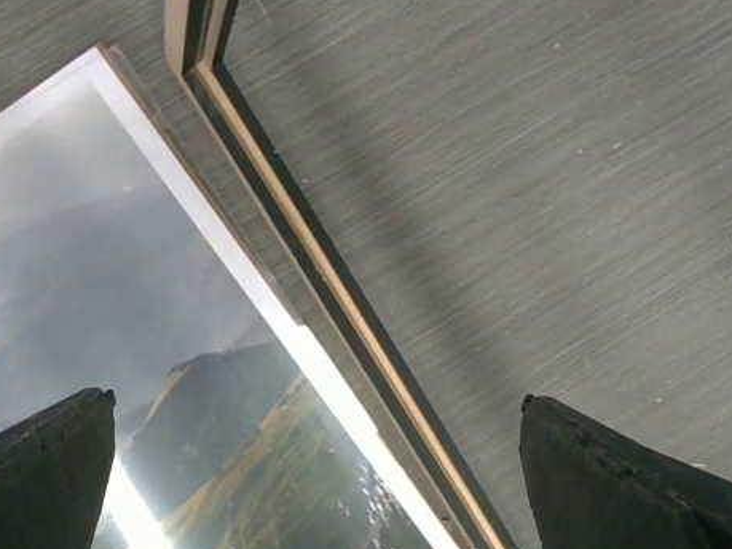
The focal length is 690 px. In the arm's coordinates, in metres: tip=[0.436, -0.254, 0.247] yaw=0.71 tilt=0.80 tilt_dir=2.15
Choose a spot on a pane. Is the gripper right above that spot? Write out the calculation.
Pane: at (42, 275)
Going straight down, the gripper lands at: (268, 320)
Error right in the picture ≈ -0.114 m
Error up in the picture ≈ 0.025 m
Picture right, in the arm's axes = (cos(yaw), sin(yaw)) = (cos(0.71), sin(0.71)) = (0.758, 0.652)
Picture up, in the arm's axes = (-sin(yaw), cos(yaw)) = (-0.652, 0.758)
Move = error right × picture right + error up × picture up = -0.114 × (0.758, 0.652) + 0.025 × (-0.652, 0.758) = (-0.103, -0.055) m
Target = tip + move = (0.436, -0.254) + (-0.103, -0.055) = (0.333, -0.309) m
Length of the move = √((-0.103)² + (-0.055)²) = 0.117 m
Lined up (within 0.02 m)? 0.117 ≥ 0.02, so no
